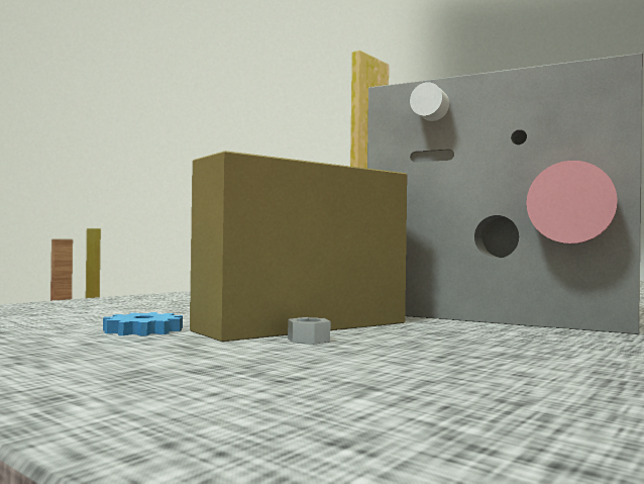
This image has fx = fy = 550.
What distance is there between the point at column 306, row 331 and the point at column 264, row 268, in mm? 40
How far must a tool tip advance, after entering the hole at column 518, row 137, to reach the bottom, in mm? 14
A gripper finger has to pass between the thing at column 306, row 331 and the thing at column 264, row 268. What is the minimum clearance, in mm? 8
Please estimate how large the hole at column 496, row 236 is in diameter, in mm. 28
